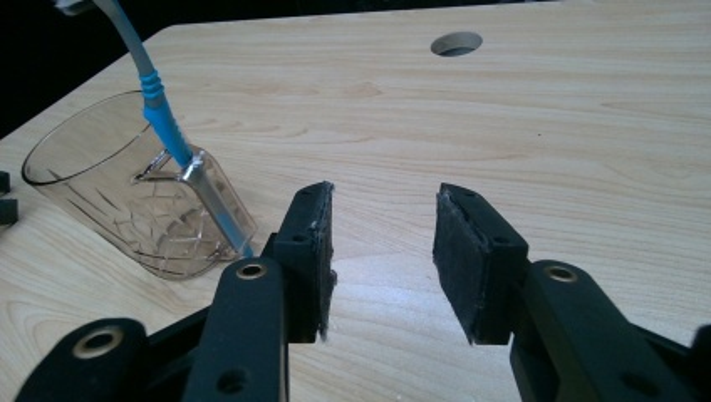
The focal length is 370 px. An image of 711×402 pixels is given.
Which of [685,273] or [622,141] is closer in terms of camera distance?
[685,273]

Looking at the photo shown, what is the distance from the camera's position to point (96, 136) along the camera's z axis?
0.225 metres

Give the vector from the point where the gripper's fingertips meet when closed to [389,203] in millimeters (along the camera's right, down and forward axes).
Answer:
(14, -5, 130)

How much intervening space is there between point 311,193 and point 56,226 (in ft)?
1.117

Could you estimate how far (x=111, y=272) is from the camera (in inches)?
10.44

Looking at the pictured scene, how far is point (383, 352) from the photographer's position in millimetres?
179

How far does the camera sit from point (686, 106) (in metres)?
0.236

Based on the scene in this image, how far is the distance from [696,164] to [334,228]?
0.214 m

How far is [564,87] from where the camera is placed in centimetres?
27.8

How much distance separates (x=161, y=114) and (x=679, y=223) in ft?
0.843

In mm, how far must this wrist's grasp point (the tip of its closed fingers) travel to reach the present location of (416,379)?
96

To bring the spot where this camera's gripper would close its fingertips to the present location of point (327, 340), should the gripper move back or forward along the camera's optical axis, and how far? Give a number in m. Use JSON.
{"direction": "forward", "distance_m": 0.078}

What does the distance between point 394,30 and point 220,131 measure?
0.224 metres

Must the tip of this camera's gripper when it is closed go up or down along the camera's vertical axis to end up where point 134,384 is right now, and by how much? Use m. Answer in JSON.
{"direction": "down", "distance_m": 0.021}

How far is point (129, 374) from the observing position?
5.2cm

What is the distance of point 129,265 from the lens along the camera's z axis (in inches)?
10.42

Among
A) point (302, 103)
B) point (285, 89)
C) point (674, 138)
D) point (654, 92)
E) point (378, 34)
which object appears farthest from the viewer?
point (378, 34)

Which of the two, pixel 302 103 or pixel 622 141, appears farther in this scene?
pixel 302 103

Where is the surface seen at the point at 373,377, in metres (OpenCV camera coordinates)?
(0.009, 0.084, 0.173)

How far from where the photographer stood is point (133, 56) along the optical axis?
5.62 inches

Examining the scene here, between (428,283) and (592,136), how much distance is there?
15.1 centimetres

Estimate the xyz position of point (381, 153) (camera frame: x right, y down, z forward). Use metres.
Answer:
(0.020, -0.036, 0.279)

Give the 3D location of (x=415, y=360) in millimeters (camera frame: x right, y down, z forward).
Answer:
(29, 76, 173)

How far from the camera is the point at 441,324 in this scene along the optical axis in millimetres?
181

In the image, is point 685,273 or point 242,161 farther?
point 242,161

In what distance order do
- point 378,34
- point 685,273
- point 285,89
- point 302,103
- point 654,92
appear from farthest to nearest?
point 378,34 > point 285,89 > point 302,103 > point 654,92 > point 685,273

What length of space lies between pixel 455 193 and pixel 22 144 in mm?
587
